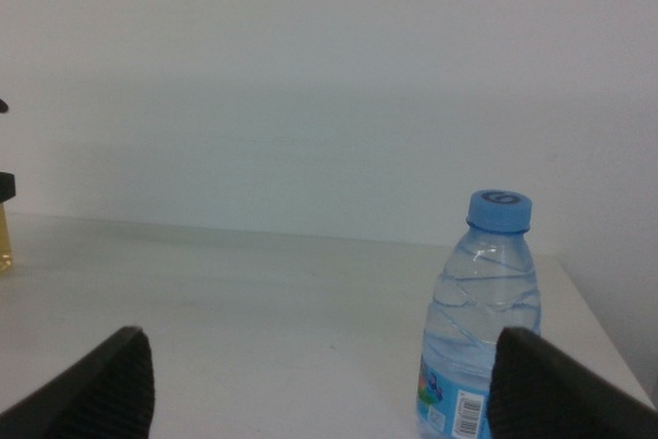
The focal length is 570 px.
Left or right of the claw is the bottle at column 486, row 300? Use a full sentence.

In the photo, the bottle at column 486, row 300 is found to the right of the gripper.

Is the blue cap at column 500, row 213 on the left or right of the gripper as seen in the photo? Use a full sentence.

With respect to the fingers, the blue cap at column 500, row 213 is located on the right.

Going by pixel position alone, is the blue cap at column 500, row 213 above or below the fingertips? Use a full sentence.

The blue cap at column 500, row 213 appears above the fingertips in the photo.

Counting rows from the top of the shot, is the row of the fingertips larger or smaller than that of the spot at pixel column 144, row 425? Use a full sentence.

The row number is smaller for the fingertips.

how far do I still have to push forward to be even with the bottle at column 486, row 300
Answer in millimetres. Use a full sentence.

Only counting the approach direction, the bottle at column 486, row 300 is forward of the fingertip plane by 174 millimetres.

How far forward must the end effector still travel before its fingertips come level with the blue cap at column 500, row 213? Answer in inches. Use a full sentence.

The forward distance from the fingertips along the gripper's pointing direction to the blue cap at column 500, row 213 is 7.1 inches.

